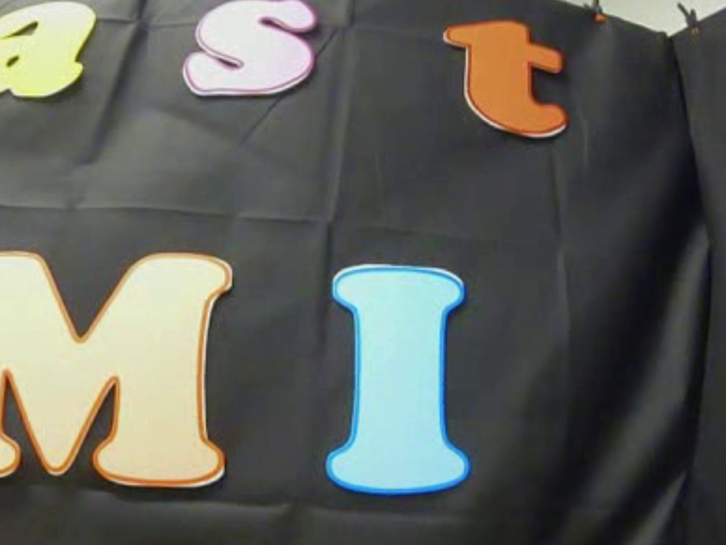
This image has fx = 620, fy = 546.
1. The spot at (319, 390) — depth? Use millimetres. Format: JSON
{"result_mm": 727}
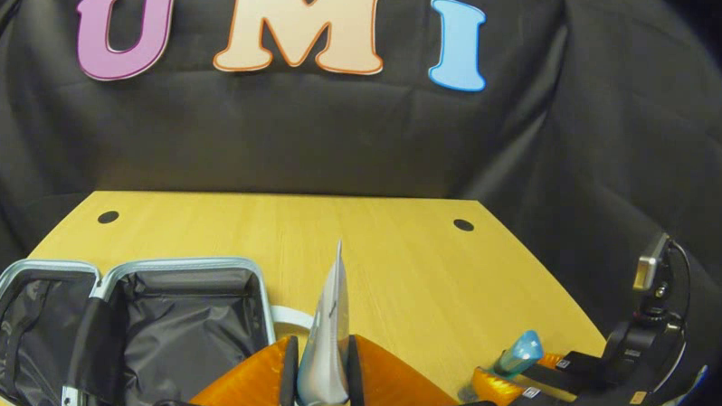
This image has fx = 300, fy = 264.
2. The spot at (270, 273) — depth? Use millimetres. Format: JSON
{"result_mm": 425}
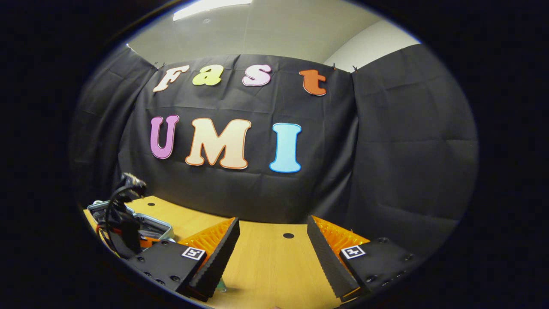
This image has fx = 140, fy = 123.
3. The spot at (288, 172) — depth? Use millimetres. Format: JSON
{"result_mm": 786}
